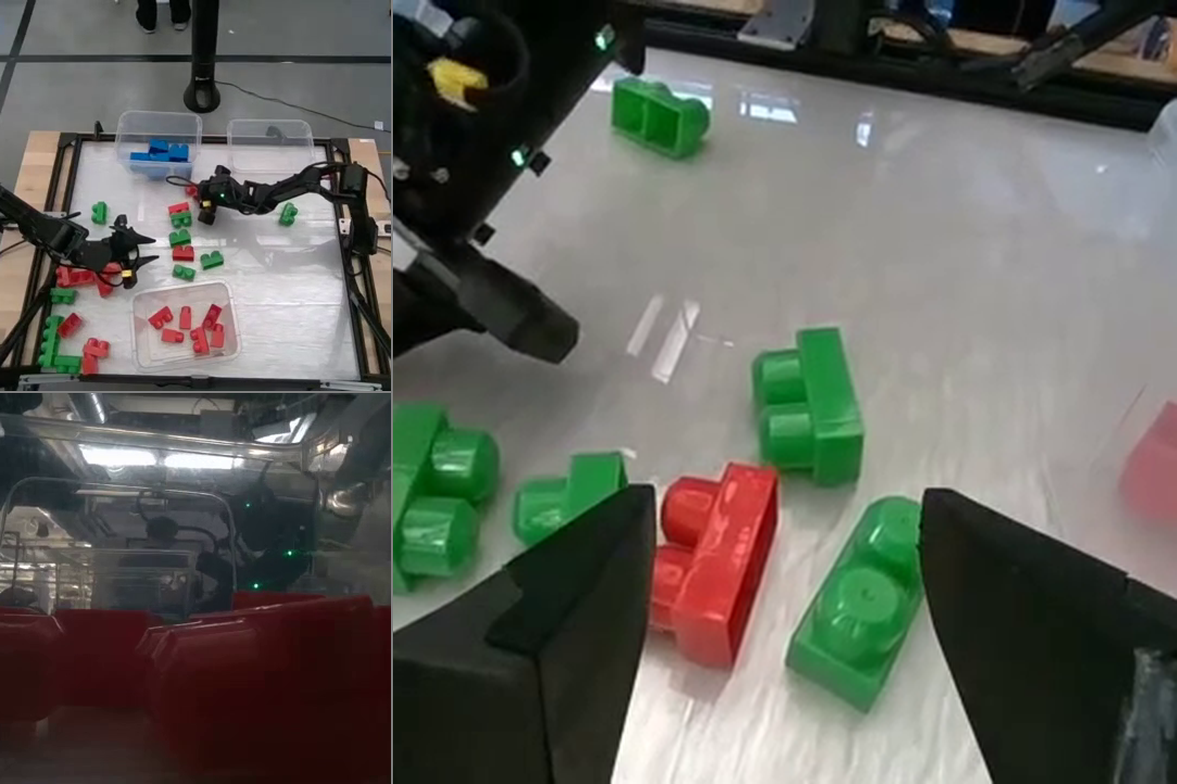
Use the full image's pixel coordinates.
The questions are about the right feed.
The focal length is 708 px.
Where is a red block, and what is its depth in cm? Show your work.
Position in the image: (720, 554)
Edge pixels: (700, 663), (723, 469)
Span in the image = sqrt((723 - 700)^2 + (663 - 469)^2) = 195 px
Real span ≈ 6.7 cm
Depth = focal length * real span / span in the image = 708 * 6.7 / 195 = 24.3 cm
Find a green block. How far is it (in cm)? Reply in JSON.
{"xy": [858, 600], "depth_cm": 21.7}
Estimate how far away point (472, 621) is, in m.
0.065
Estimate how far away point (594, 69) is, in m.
0.287
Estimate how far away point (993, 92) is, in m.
0.565
